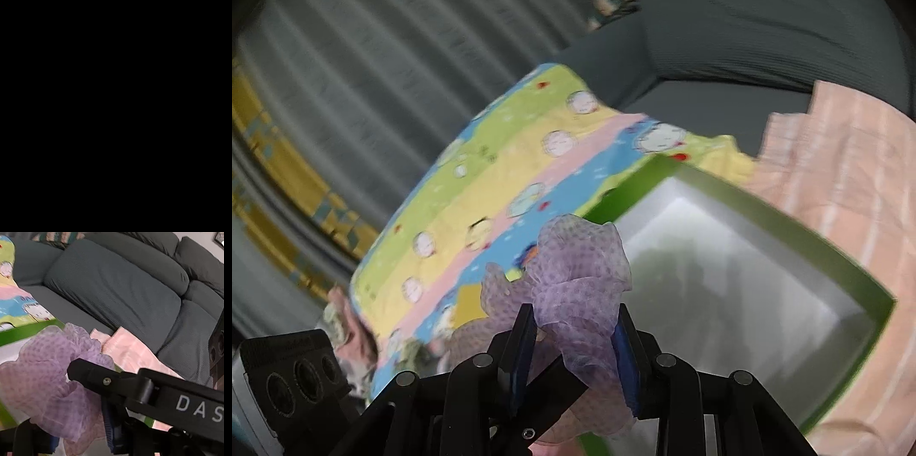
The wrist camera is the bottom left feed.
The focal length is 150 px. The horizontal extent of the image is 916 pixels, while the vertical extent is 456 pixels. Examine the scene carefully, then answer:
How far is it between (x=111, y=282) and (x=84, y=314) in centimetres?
19.9

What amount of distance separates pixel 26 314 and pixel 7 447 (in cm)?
42.8

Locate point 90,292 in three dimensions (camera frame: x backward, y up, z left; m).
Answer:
(-0.652, 0.231, 0.092)

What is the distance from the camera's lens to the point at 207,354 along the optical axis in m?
0.645

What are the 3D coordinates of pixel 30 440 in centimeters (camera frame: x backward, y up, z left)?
(-5.6, -4.8, 3.9)

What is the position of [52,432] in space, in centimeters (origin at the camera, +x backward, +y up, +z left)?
(-7.3, -5.2, 3.3)

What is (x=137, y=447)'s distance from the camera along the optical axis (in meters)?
0.061

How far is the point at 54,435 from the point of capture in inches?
2.87

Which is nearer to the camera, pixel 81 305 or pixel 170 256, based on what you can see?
pixel 81 305

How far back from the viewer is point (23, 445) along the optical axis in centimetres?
5.1

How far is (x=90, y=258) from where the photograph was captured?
68.1 cm

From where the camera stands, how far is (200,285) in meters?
0.753

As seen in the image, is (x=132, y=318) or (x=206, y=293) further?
(x=206, y=293)

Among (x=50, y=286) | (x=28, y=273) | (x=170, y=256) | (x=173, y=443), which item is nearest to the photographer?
(x=173, y=443)

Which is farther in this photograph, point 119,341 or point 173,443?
point 119,341

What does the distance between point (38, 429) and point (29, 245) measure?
83.7 cm

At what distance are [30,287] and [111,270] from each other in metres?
0.399

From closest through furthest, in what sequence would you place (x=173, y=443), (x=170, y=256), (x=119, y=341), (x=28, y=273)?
(x=173, y=443)
(x=119, y=341)
(x=28, y=273)
(x=170, y=256)

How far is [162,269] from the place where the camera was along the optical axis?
29.19 inches

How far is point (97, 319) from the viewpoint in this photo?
67.4cm

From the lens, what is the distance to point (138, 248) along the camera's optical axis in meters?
0.743

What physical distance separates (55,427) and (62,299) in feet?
2.249

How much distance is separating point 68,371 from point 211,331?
0.775 metres
